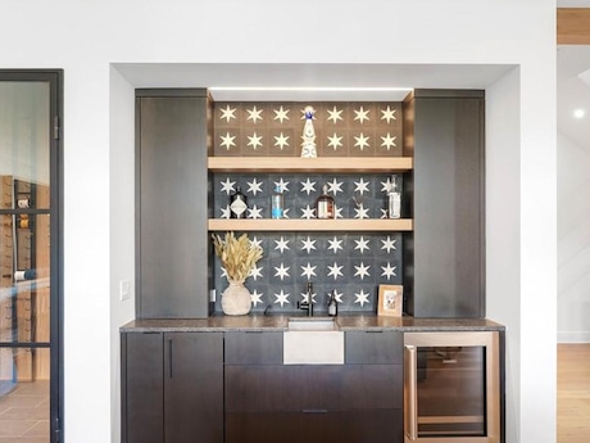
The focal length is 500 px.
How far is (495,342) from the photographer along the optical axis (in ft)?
10.1

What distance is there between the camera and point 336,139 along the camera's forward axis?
3.78 meters

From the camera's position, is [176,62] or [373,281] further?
[373,281]

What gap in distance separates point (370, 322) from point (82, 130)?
2.10m

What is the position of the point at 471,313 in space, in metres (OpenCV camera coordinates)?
(1.18, 0.62, 3.36)

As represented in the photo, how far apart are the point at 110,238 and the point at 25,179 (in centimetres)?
58

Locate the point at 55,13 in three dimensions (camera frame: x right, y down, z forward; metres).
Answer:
(-1.36, -1.18, 2.86)

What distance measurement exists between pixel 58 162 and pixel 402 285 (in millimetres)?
2427

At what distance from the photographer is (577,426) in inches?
147

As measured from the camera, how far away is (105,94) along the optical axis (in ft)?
9.40

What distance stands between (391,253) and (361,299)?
1.36 feet

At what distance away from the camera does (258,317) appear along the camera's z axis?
11.3 feet

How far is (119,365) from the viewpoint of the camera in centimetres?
301

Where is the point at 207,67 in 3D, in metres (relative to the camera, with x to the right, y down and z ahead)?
(-0.52, -0.90, 2.95)

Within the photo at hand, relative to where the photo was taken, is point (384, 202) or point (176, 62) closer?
point (176, 62)

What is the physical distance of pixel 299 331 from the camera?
3.05 metres

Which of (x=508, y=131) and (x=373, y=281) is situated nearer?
(x=508, y=131)

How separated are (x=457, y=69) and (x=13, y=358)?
3067 mm

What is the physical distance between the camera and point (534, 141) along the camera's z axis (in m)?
2.91

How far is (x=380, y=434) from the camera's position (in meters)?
3.05

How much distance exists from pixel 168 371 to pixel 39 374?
0.72 meters
